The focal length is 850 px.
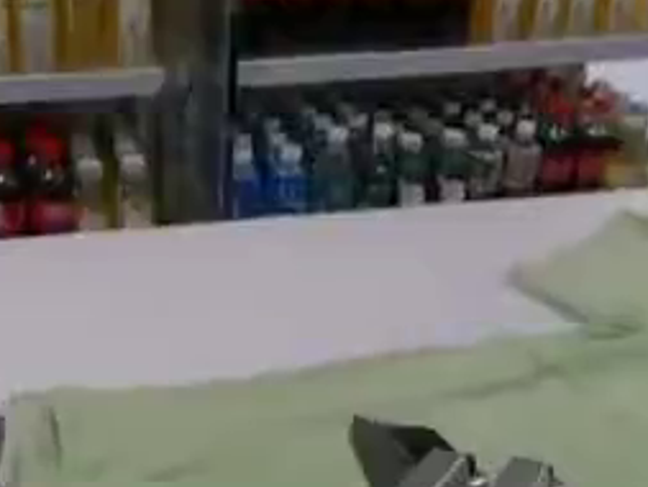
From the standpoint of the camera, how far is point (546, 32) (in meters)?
1.539

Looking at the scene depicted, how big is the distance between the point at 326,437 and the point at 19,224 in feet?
3.248

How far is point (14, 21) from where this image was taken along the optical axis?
1176 millimetres

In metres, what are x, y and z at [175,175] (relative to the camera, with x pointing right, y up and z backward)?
(-0.235, 0.106, -1.313)

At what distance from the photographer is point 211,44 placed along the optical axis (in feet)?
3.899

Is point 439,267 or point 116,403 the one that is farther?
point 439,267

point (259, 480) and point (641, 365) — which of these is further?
point (641, 365)

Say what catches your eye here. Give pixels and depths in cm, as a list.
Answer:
- shirt (590, 411): 46.0 cm

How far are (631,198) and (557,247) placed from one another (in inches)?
5.12

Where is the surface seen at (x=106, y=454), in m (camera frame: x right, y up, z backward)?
(-0.101, -0.098, -0.383)

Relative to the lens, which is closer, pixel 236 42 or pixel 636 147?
pixel 236 42

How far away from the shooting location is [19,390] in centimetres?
41.6

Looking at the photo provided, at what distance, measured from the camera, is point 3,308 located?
48.5 cm

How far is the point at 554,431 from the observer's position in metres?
0.441

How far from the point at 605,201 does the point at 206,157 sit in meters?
0.677

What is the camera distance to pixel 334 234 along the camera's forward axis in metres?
0.625

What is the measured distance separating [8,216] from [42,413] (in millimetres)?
936

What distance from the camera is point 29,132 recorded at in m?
1.304
